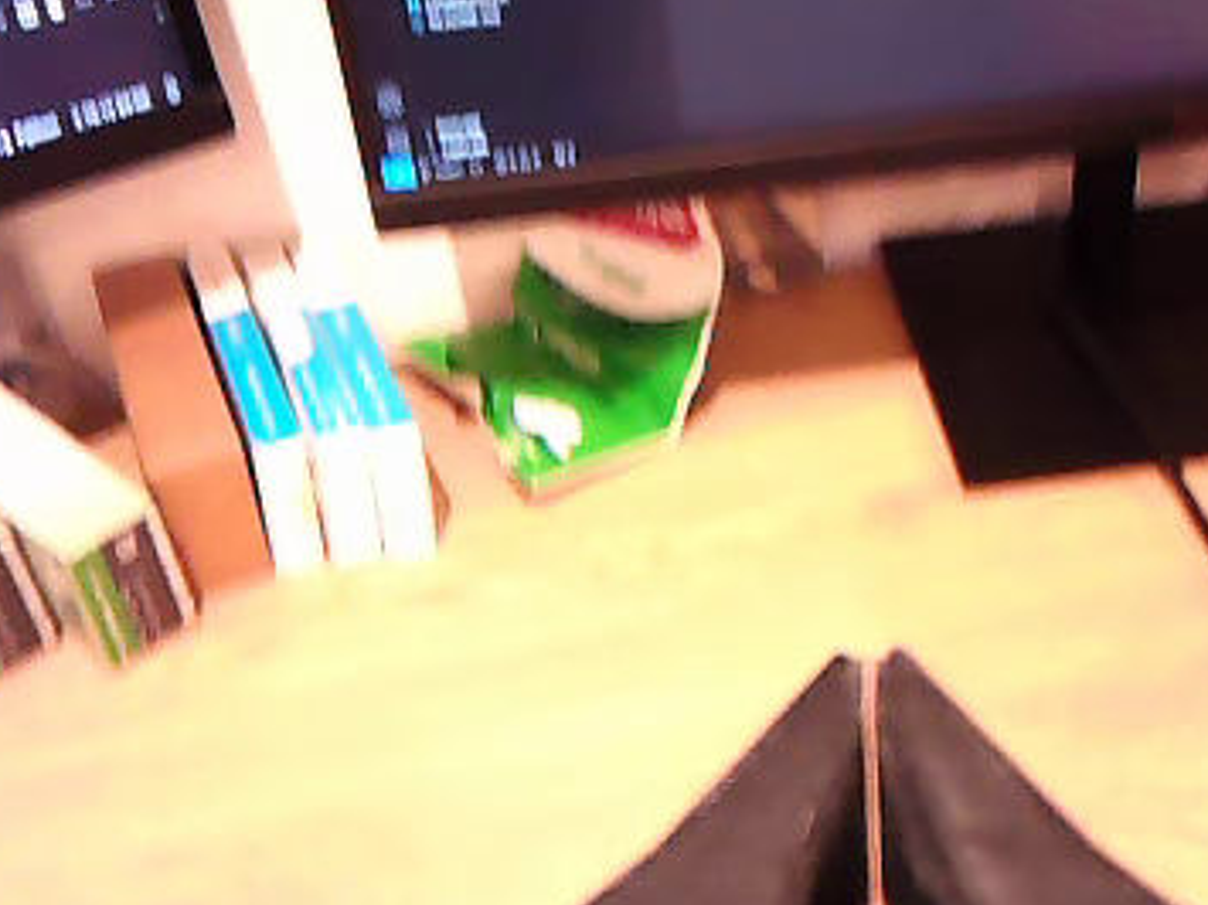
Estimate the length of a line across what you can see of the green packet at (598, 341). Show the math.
True size ≈ 10.9 cm
Edges: (495, 433), (716, 236)
Size in the image = √((716 − 495)² + (433 − 236)²) = 296 px
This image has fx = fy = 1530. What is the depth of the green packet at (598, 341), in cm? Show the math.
Depth = focal length × true size / size in the image = 1530 × 10.9 / 296 = 56.3 cm
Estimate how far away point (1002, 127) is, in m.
0.504
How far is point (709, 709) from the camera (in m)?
0.421
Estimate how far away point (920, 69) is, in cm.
49.1
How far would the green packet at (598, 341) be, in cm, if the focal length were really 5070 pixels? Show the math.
Depth = focal length × true size / size in the image = 5070 × 10.9 / 296 = 186.7 cm
